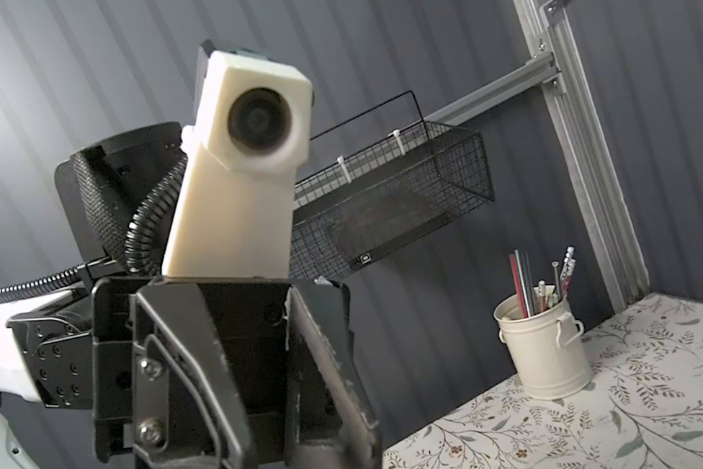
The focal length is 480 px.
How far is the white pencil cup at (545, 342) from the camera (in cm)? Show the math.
Real span ≈ 9.7 cm
Edges: (512, 359), (582, 324)
Apparent span = √((582 - 512)² + (359 - 324)²) = 78 px
Depth = focal length × real span / apparent span = 480 × 9.7 / 78 = 59.7 cm
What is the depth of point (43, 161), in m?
0.644
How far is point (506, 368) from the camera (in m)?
0.803
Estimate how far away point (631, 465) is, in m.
0.490
